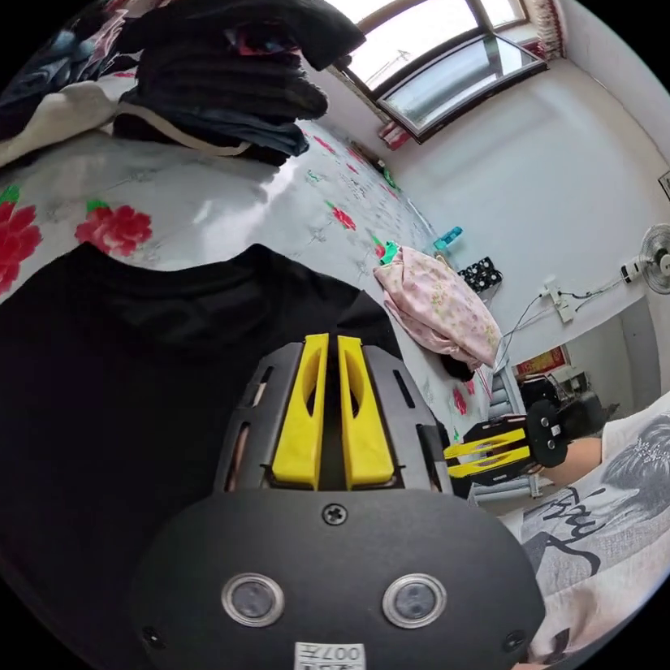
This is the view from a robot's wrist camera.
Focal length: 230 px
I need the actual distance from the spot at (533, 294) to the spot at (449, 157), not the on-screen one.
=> About 124.2 centimetres
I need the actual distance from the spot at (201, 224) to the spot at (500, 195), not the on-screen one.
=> About 192.3 centimetres
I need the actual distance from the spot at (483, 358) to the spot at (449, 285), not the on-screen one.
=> About 19.8 centimetres
